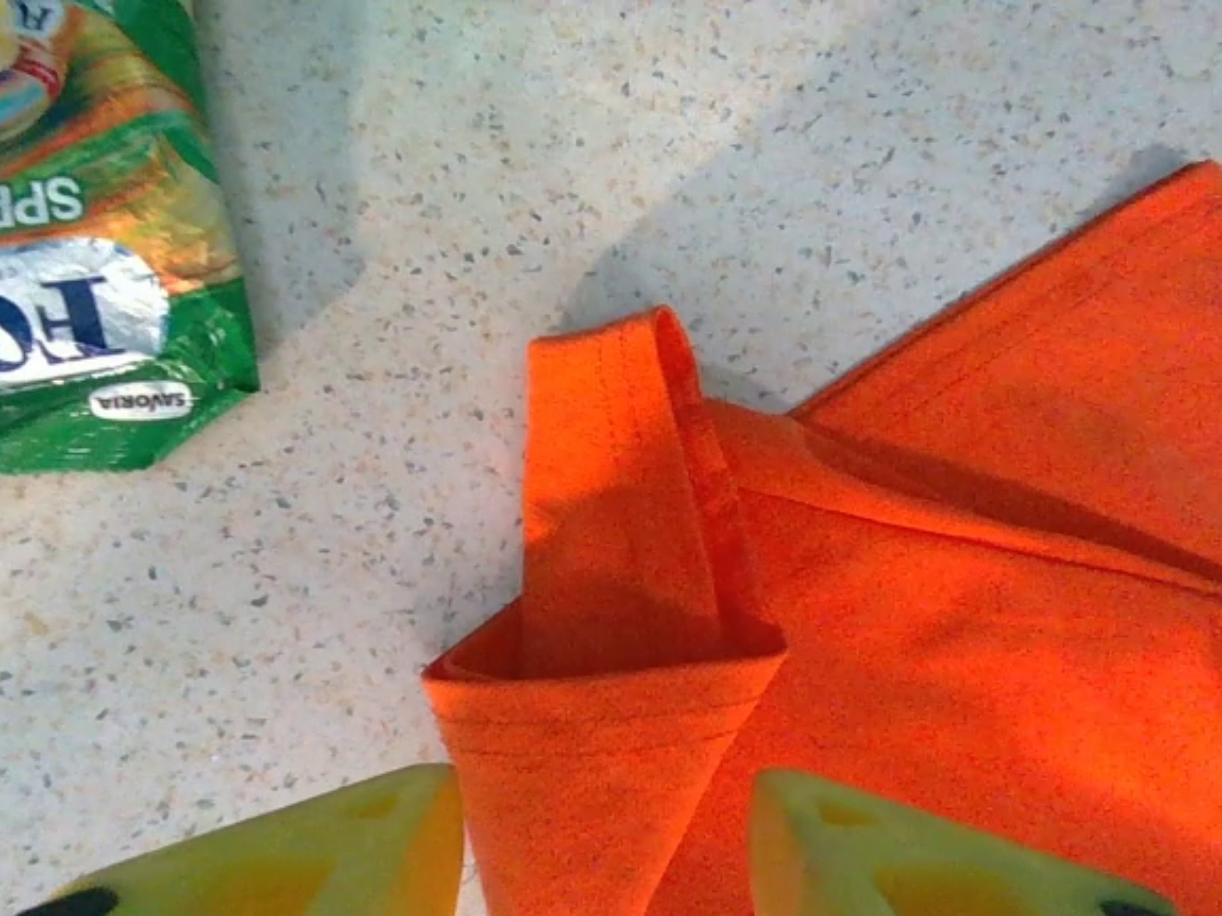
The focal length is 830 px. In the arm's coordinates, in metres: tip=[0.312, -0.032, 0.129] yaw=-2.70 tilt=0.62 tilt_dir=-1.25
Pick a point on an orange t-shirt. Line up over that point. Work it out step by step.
Orange t-shirt: pixel (963, 589)
Spot straight below the gripper: (576, 736)
Offset right in the image ≈ 0.098 m
Offset up in the image ≈ 0.030 m
Image right, in the arm's axes = (cos(yaw), sin(yaw)) = (cos(-2.70), sin(-2.70)) = (-0.904, -0.427)
Image up, in the arm's axes = (-sin(yaw), cos(yaw)) = (0.427, -0.904)
Move = offset right × image right + offset up × image up = 0.098 × (-0.904, -0.427) + 0.030 × (0.427, -0.904) = (-0.076, -0.069) m
New position = tip + move = (0.312, -0.032) + (-0.076, -0.069) = (0.236, -0.101) m
Distance to move = √((-0.076)² + (-0.069)²) = 0.103 m
Lined up already (within 0.02 m)? 0.103 ≥ 0.02, so no
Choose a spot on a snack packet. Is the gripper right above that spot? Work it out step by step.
Snack packet: pixel (86, 330)
Spot straight below the gripper: (576, 736)
Offset right in the image ≈ -0.118 m
Offset up in the image ≈ 0.092 m
Image right, in the arm's axes = (cos(yaw), sin(yaw)) = (cos(-2.70), sin(-2.70)) = (-0.904, -0.427)
Image up, in the arm's axes = (-sin(yaw), cos(yaw)) = (0.427, -0.904)
Move = offset right × image right + offset up × image up = -0.118 × (-0.904, -0.427) + 0.092 × (0.427, -0.904) = (0.146, -0.033) m
New position = tip + move = (0.312, -0.032) + (0.146, -0.033) = (0.458, -0.065) m
Distance to move = √(0.146² + (-0.033)²) = 0.150 m
Lined up (within 0.02 m)? 0.150 ≥ 0.02, so no
